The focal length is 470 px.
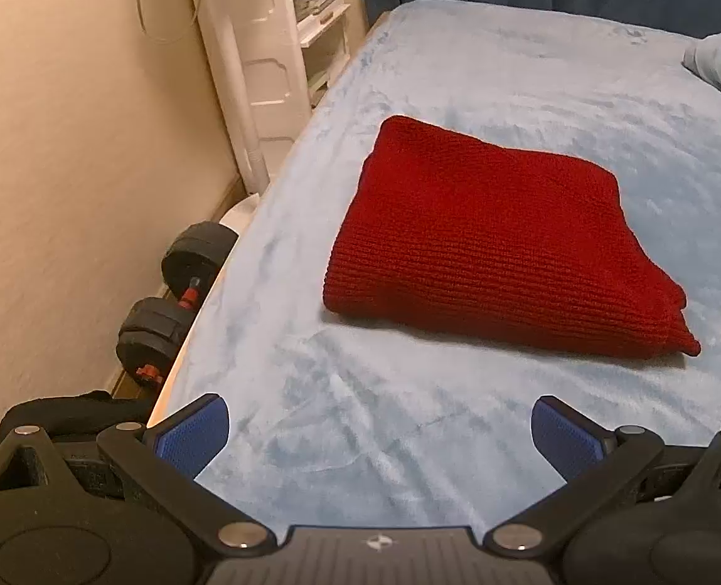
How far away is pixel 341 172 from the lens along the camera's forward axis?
1.959 ft

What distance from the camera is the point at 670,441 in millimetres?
307

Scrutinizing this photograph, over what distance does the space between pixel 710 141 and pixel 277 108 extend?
1017 mm

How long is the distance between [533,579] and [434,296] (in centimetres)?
32.7

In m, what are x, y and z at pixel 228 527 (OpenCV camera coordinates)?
(-0.020, 0.035, 0.063)

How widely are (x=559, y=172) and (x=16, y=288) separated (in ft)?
2.614

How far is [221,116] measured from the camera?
1210 mm

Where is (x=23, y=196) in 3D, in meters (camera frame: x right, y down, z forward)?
(-0.555, -0.154, 0.611)

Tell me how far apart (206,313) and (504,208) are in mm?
304

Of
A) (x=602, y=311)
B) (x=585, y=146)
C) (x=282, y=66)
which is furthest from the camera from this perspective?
(x=282, y=66)

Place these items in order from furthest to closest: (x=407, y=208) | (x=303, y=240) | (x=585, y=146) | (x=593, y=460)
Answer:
(x=585, y=146) → (x=303, y=240) → (x=407, y=208) → (x=593, y=460)

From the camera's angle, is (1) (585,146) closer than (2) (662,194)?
No

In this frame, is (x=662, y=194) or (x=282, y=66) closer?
(x=662, y=194)

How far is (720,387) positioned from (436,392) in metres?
0.271

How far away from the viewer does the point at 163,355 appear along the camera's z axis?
2.607ft

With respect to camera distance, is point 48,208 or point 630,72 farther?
point 630,72

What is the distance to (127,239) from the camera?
894mm

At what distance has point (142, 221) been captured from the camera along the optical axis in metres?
0.938

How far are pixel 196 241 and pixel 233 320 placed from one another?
58.2 centimetres

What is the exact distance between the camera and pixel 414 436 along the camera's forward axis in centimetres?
33.6

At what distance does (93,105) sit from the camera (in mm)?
734

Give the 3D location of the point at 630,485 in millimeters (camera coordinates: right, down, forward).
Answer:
(49, 36, 70)

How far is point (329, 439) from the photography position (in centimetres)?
34.3
